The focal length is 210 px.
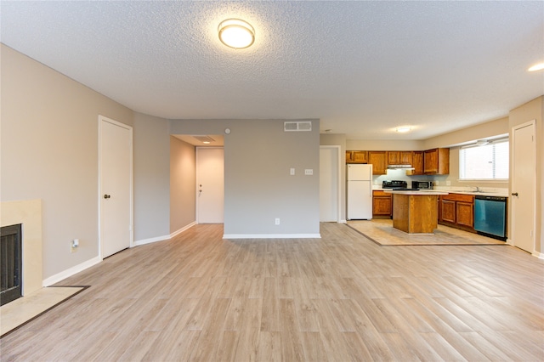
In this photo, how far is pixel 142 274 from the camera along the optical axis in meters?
2.67

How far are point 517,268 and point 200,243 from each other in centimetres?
487

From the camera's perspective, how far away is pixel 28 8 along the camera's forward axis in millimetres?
1538

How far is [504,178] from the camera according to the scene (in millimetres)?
4566

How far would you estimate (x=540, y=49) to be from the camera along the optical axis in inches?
79.5

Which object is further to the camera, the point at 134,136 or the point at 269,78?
the point at 134,136

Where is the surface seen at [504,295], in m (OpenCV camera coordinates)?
(2.40, 1.18, 2.13)

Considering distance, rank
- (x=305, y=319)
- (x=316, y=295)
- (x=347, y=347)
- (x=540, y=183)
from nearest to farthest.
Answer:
(x=347, y=347) < (x=305, y=319) < (x=316, y=295) < (x=540, y=183)

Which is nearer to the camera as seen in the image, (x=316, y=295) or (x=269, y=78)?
(x=316, y=295)

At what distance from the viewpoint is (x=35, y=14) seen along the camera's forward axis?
1.60 m

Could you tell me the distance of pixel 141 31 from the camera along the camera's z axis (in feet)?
5.84

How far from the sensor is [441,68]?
2348mm

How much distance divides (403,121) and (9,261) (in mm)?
6402

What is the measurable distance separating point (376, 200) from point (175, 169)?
5.80 meters

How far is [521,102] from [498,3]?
3.10m

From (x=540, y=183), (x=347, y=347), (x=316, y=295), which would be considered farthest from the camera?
(x=540, y=183)

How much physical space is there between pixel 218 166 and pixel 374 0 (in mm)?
4930

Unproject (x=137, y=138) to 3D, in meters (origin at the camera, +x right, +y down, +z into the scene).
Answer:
(-2.54, -0.81, 3.88)

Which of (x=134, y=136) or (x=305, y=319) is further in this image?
(x=134, y=136)

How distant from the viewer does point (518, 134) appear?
3.58 meters

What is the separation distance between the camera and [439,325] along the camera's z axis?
171cm

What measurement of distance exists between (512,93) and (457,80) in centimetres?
128

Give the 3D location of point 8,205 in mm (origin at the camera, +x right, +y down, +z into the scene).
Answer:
(-2564, 235, 2000)
